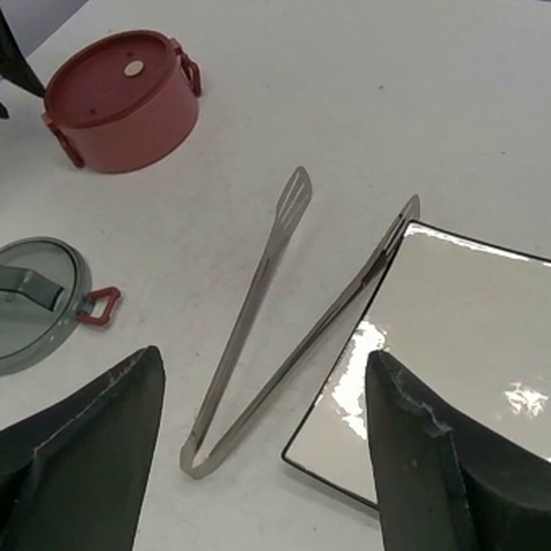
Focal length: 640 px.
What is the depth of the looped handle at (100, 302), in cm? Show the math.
Actual span ≈ 3.6 cm
Endpoints: (91, 325), (107, 288)
Span in the image = sqrt((107 - 91)^2 + (325 - 288)^2) = 40 px
Depth = focal length * actual span / span in the image = 640 * 3.6 / 40 = 57.6 cm
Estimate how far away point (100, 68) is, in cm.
66.8
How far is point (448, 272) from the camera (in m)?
0.47
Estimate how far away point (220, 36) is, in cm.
76.1
